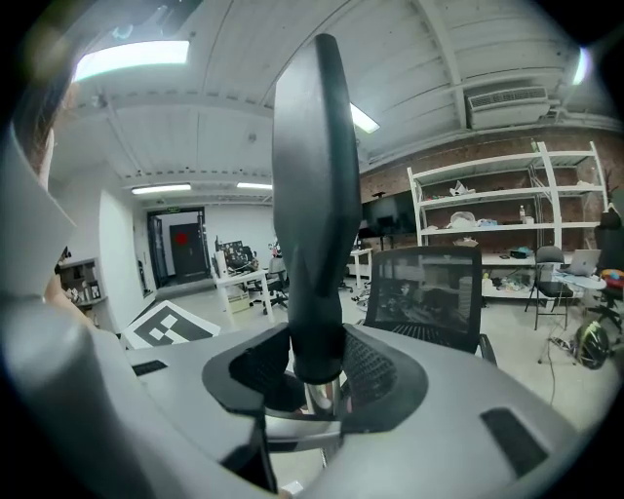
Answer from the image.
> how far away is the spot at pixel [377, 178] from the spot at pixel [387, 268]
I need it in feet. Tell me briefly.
roughly 10.4 ft
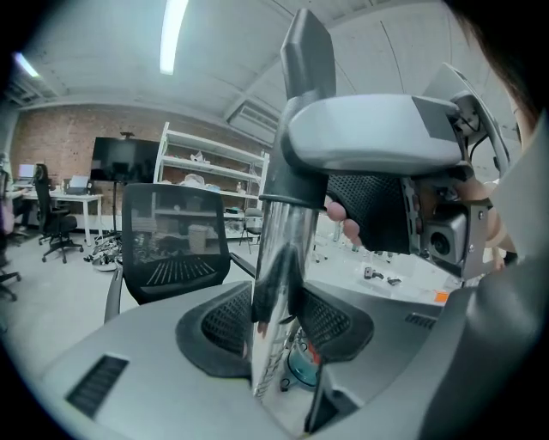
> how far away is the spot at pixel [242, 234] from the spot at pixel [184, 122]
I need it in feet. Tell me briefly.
roughly 9.4 ft
